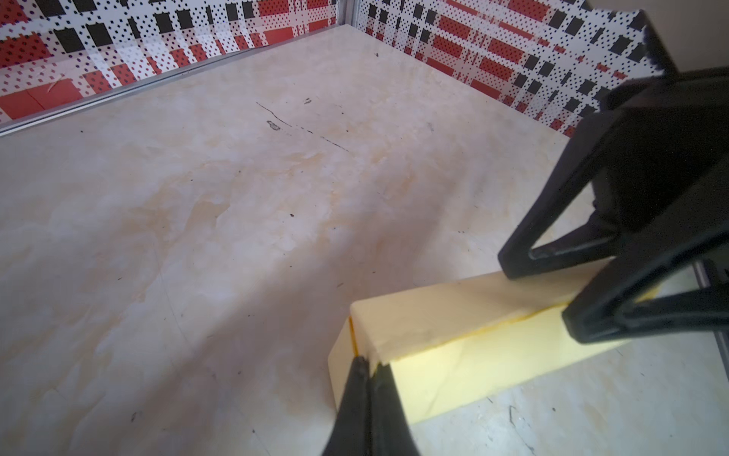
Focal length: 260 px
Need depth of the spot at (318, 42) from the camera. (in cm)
Approximately 50 cm.
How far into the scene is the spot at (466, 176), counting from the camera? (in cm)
About 35 cm from the camera.
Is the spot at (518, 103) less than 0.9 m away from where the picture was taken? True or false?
true
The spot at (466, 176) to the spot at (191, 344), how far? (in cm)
Roughly 34 cm in a straight line.
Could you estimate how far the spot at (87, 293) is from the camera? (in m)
The camera is 0.19 m from the spot at (87, 293).
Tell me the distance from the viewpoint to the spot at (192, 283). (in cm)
Estimated at 20 cm.
